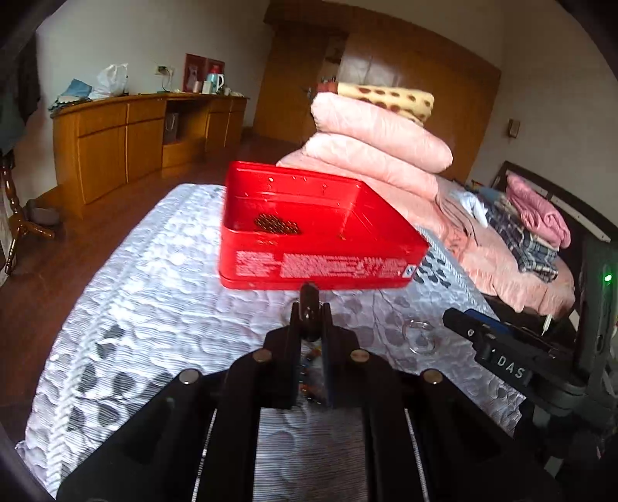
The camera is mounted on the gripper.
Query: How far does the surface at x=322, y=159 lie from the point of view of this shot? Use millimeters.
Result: 969 millimeters
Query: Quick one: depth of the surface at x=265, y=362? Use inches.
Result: 2.7 inches
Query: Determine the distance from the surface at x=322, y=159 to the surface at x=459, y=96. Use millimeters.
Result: 3168 millimeters
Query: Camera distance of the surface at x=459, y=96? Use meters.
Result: 2.380 meters
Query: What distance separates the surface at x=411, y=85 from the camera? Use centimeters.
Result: 250.9 centimeters
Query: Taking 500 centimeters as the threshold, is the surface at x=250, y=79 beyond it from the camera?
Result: no
